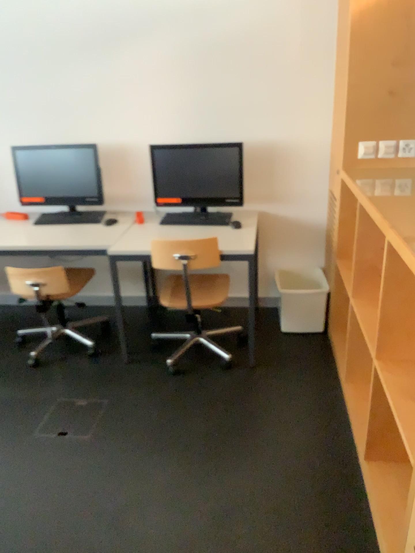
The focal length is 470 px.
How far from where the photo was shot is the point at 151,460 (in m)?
2.07

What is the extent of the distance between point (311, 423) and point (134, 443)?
2.76 feet

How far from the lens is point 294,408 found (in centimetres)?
234

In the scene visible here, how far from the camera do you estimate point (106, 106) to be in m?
3.06

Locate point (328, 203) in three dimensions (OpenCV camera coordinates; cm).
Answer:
(75, -42, 288)

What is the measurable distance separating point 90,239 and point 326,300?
1527 millimetres

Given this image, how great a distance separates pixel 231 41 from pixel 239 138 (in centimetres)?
58

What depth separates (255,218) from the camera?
2.81 meters

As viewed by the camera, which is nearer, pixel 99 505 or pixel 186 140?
pixel 99 505

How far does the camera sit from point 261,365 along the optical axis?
273 centimetres

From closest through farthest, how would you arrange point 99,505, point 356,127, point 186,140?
point 99,505 < point 356,127 < point 186,140

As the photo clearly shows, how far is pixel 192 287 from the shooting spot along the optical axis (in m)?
2.83

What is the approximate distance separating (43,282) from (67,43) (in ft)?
5.00

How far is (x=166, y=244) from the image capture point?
97.8 inches

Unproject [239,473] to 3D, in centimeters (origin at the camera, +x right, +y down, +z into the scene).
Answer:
(14, 86, 197)

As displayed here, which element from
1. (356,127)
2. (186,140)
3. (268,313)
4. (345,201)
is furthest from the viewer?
(268,313)

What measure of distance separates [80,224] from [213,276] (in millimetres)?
952

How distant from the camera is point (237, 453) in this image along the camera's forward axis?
2074mm

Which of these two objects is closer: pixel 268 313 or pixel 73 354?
pixel 73 354

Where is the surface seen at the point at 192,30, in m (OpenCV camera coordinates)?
(-0.09, -1.44, 2.80)

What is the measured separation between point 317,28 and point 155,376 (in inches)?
88.1

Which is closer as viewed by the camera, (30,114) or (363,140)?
(363,140)

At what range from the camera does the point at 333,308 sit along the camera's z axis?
9.68 ft
